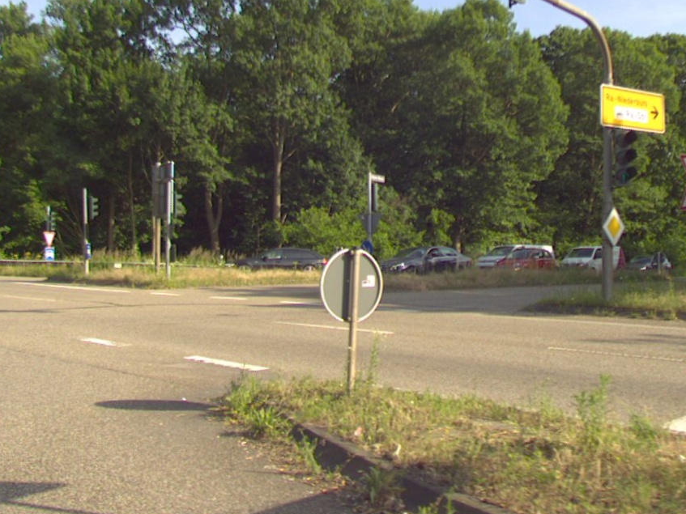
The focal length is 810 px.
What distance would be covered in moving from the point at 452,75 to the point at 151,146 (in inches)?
892

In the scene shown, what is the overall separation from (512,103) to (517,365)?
6125 centimetres

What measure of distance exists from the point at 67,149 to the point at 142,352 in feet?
172

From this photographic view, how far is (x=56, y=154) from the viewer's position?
56.0 metres

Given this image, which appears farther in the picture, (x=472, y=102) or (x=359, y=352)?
(x=472, y=102)

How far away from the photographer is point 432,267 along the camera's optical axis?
2635cm

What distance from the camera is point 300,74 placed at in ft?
201

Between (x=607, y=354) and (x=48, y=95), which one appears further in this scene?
(x=48, y=95)

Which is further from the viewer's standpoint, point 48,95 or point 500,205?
point 48,95

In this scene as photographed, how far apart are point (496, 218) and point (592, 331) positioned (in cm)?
5584

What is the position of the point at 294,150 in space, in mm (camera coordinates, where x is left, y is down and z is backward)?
(3950, -8502, -66542)

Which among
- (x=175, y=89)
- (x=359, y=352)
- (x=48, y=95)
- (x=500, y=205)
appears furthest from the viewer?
(x=48, y=95)

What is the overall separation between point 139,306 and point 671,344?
12190mm

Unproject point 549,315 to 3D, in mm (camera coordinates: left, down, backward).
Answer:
(-3998, 1097, -15590)

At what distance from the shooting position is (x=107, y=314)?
16885 mm

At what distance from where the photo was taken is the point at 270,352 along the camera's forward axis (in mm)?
10932

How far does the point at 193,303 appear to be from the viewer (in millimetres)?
19566

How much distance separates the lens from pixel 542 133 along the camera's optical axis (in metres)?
66.6

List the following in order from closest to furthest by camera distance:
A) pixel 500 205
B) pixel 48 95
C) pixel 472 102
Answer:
pixel 472 102
pixel 500 205
pixel 48 95

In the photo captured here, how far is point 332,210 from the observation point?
62734 millimetres

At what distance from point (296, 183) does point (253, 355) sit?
52684 millimetres

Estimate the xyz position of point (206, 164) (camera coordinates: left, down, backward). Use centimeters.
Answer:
(934, -612, -5534)

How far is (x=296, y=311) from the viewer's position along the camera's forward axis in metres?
17.4
